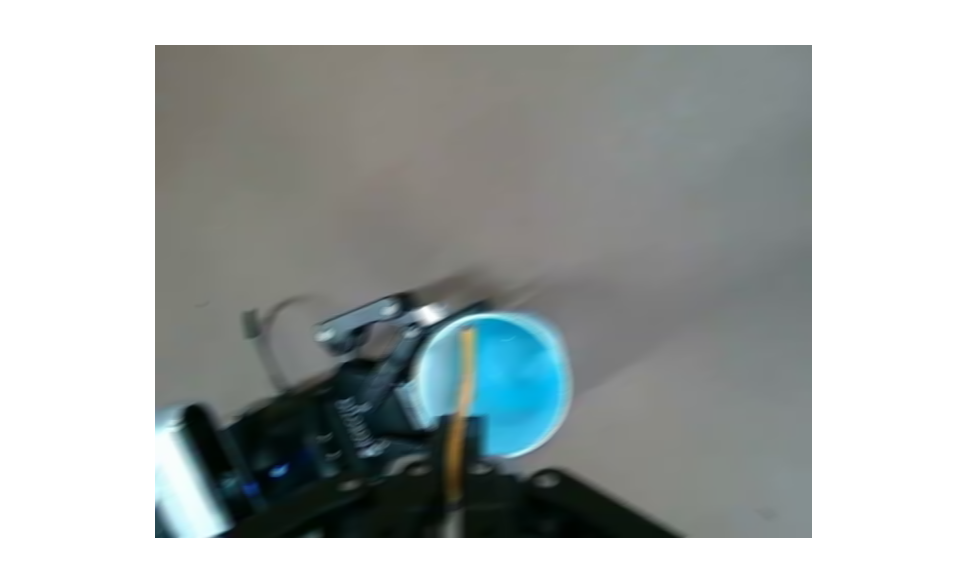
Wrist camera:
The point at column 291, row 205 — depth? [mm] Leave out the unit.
315

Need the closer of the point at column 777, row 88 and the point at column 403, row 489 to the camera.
point at column 403, row 489

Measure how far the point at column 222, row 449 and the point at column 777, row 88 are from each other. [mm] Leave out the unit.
362

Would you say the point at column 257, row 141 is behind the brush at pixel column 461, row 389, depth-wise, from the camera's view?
yes

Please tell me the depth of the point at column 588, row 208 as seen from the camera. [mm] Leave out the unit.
263

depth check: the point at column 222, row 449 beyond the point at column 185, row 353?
no

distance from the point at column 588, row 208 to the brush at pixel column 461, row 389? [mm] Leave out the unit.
161

